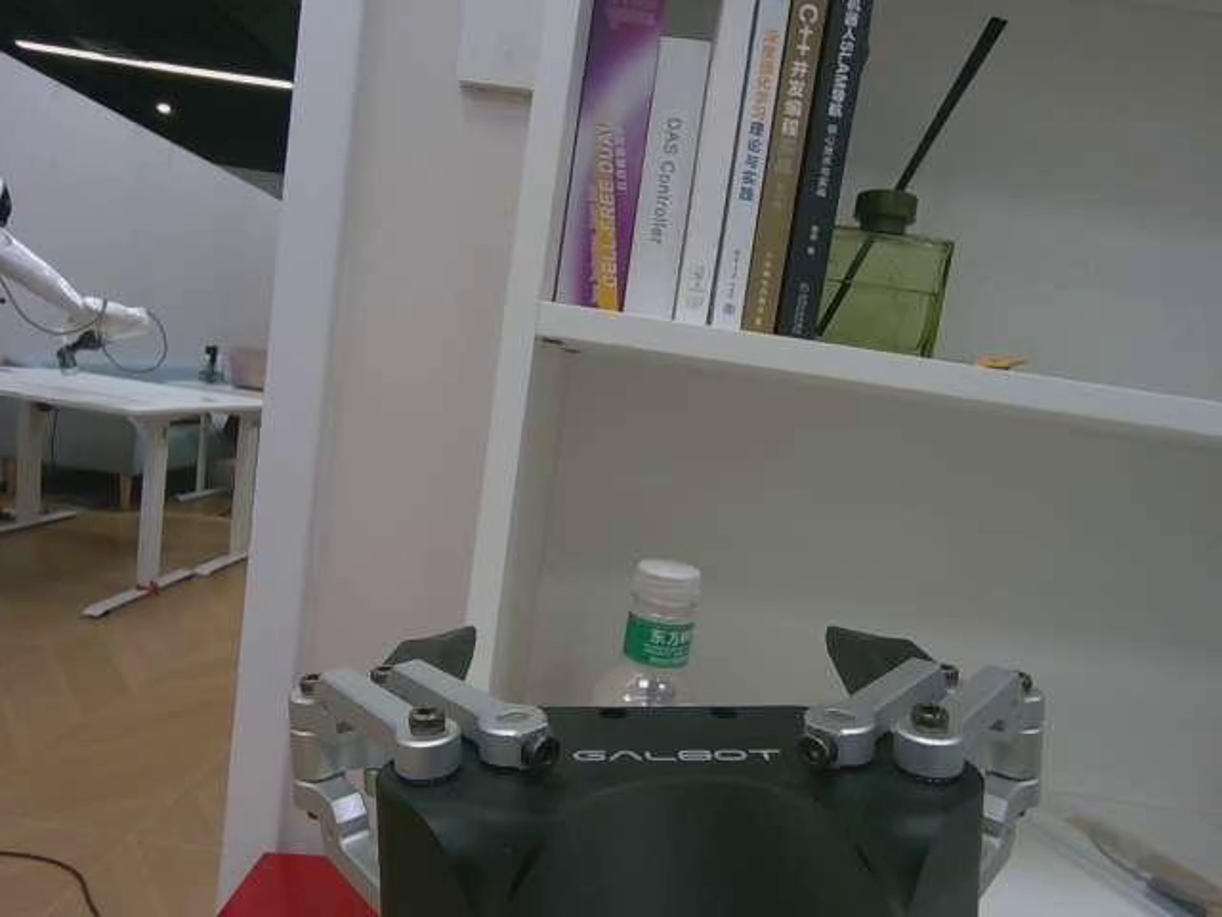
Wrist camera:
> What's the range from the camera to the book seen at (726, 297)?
About 39.4 cm.
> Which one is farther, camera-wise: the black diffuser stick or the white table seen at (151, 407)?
The white table.
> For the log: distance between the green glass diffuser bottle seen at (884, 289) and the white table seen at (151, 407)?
About 259.1 cm.
